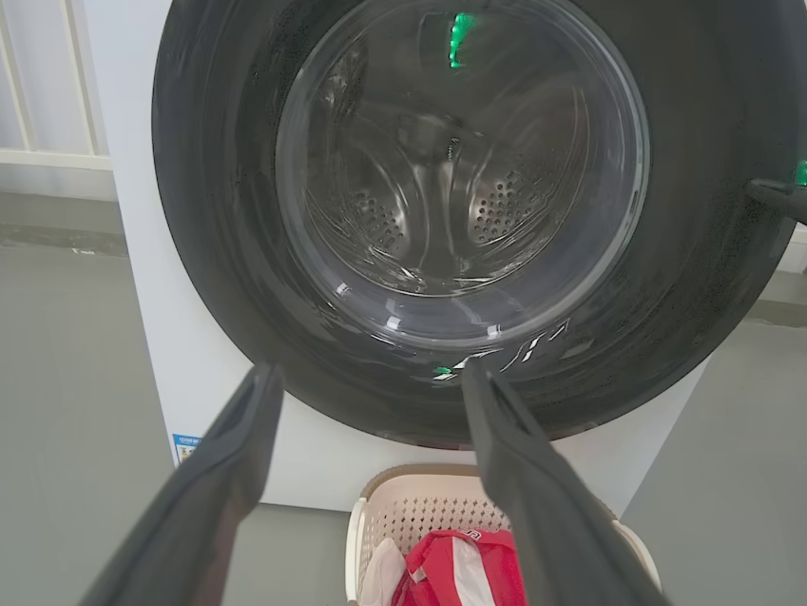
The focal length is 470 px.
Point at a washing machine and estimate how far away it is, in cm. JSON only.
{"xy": [436, 151], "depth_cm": 41.3}
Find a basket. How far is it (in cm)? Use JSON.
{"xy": [424, 498], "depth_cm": 54.2}
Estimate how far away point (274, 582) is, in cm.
54.2
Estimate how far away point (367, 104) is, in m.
0.394
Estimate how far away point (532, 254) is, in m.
0.445
